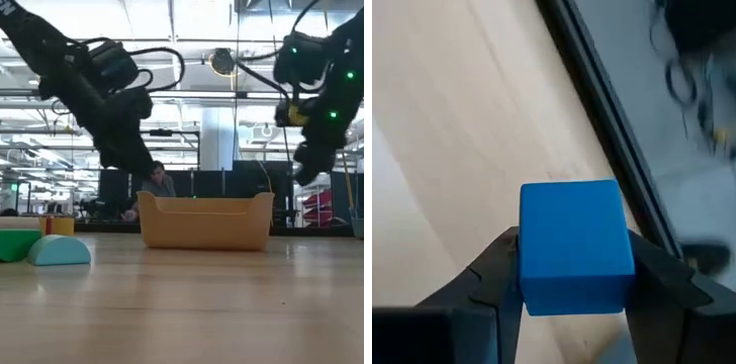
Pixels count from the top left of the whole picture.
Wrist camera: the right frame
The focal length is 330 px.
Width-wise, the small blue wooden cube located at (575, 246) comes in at 3cm.
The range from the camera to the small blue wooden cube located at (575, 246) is 8cm.
